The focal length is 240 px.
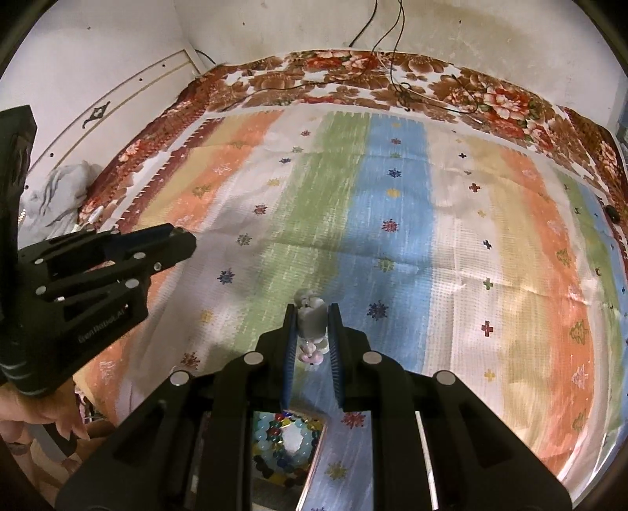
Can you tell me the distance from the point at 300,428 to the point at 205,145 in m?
0.598

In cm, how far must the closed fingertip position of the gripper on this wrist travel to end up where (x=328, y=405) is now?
13.7

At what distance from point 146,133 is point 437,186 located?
0.921m

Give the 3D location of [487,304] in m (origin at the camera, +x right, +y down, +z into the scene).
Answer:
(0.214, 0.062, 0.236)

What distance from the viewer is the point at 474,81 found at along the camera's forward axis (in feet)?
1.680

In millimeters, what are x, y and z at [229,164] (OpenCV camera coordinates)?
(-168, -180, 438)

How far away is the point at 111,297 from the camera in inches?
2.82

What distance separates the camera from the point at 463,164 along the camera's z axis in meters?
0.377

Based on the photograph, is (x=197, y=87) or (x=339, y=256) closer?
(x=339, y=256)

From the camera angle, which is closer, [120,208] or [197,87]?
[120,208]

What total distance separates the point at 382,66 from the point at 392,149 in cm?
52.9

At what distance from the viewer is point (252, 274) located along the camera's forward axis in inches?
11.77

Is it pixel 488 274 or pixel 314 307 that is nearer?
pixel 314 307

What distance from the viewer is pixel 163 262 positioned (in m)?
0.124

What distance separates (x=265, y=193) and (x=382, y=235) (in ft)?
0.642

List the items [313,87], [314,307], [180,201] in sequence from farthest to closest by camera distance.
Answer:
[313,87], [180,201], [314,307]

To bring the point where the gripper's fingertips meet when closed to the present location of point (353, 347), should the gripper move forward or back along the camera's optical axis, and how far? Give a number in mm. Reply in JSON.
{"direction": "back", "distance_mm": 43}

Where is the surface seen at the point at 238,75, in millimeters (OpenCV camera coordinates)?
(-303, -717, 737)

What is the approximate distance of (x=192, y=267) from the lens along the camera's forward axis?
0.312 metres

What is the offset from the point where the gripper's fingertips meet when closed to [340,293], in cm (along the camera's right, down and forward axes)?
(2.9, 0.8, 14.3)

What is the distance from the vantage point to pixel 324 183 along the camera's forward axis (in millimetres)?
373

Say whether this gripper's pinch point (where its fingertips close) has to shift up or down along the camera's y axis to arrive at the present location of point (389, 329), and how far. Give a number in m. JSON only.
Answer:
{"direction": "down", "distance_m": 0.044}

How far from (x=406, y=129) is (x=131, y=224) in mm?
621

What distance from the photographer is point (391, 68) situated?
62.6cm

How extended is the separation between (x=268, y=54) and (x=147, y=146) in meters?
0.676

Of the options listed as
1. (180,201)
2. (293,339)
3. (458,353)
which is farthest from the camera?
(180,201)

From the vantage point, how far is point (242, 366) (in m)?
0.073
